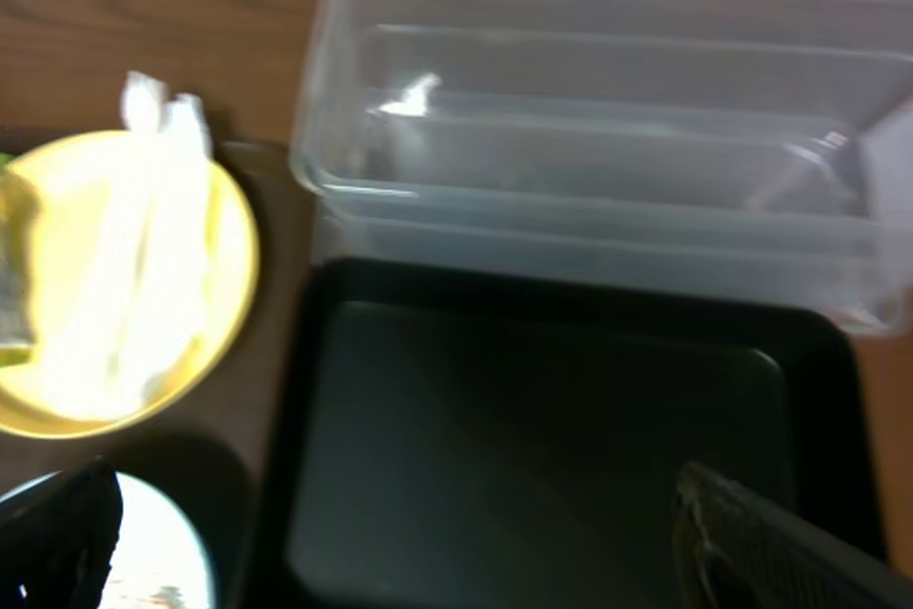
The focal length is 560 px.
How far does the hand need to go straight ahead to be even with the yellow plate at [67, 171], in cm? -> 27.1 cm
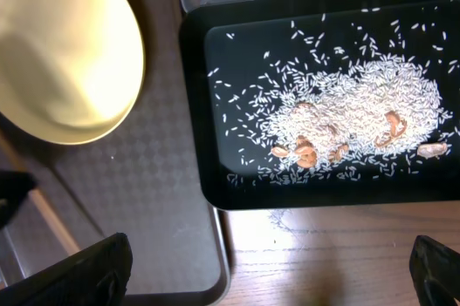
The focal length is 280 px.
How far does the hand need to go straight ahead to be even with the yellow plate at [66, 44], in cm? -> 23.8 cm
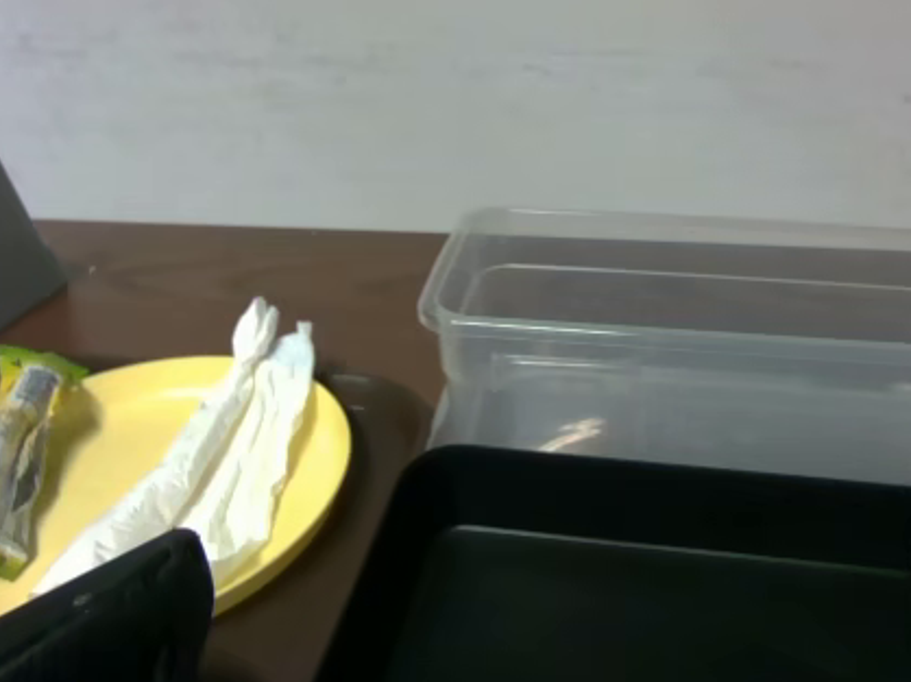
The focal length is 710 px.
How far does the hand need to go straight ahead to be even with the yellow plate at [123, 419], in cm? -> 24.9 cm
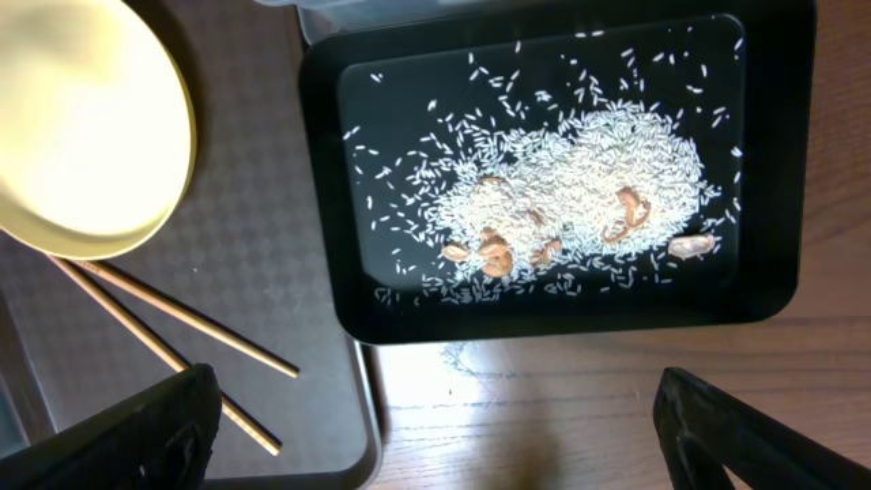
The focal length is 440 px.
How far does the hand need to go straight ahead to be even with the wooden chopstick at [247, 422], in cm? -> 18.6 cm
